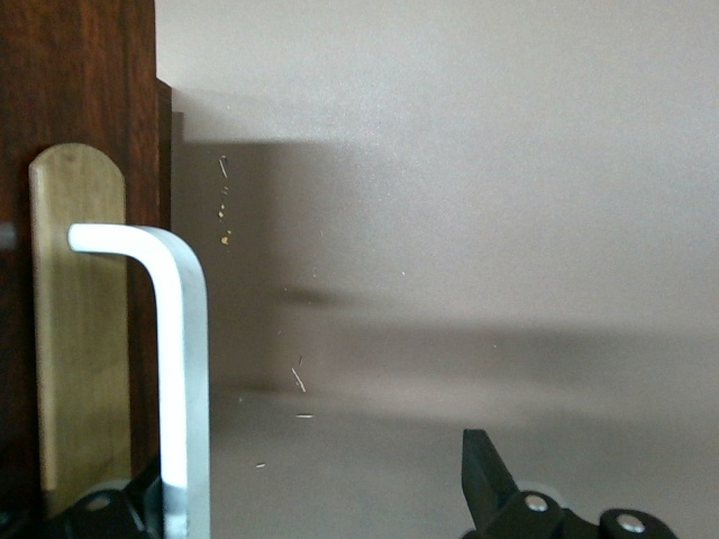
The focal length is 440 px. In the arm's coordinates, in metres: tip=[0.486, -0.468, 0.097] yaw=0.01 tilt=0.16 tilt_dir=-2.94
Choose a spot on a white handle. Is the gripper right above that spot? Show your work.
White handle: at (169, 258)
Where the gripper would land: (372, 354)
Error right in the image ~ -0.030 m
Error up in the image ~ 0.073 m
Image right, in the arm's axes = (cos(yaw), sin(yaw)) = (cos(0.01), sin(0.01)) = (1.000, 0.010)
Image up, in the arm's axes = (-sin(yaw), cos(yaw)) = (-0.010, 1.000)
Move = error right * image right + error up * image up = -0.030 * (1.000, 0.010) + 0.073 * (-0.010, 1.000) = (-0.031, 0.073) m
Target = tip + move = (0.486, -0.468) + (-0.031, 0.073) = (0.455, -0.395) m
Length of the move = sqrt((-0.031)**2 + 0.073**2) = 0.079 m
Lined up (within 0.02 m)? 0.079 >= 0.02, so no
